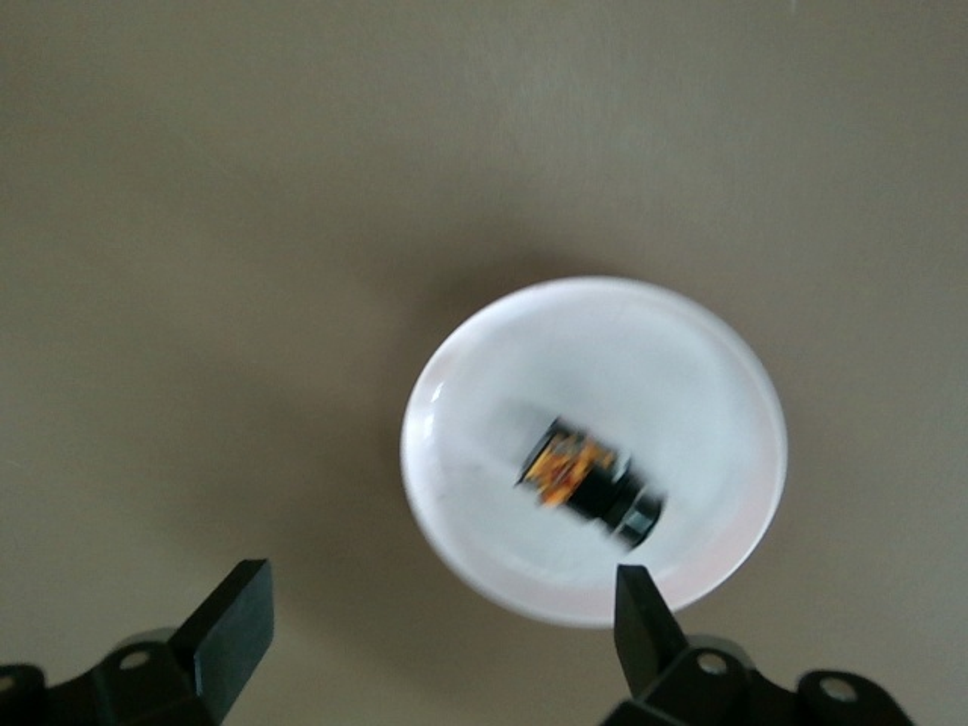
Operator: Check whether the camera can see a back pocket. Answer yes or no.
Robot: No
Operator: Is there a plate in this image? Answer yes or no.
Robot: Yes
